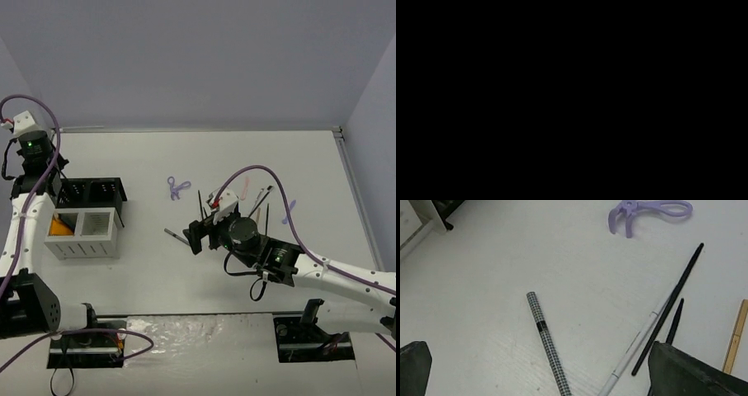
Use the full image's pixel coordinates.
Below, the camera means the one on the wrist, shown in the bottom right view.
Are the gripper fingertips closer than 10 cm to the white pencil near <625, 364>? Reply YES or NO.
NO.
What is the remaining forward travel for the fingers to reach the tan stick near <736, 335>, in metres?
About 0.114 m along the axis.
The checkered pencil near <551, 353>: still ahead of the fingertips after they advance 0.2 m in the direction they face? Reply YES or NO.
NO.
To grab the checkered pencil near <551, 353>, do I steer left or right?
Right, no doubt.
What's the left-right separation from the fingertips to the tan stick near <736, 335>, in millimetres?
181 mm right to line up with the tan stick near <736, 335>.
